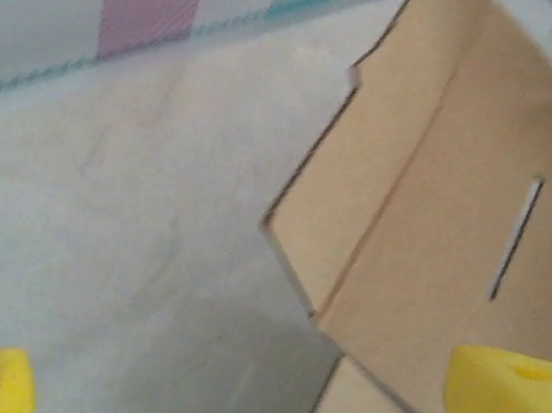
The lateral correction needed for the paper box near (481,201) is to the right.
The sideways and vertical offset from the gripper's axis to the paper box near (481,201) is 91 millimetres right and 24 millimetres down.
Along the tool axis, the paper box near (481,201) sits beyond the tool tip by 105 millimetres.
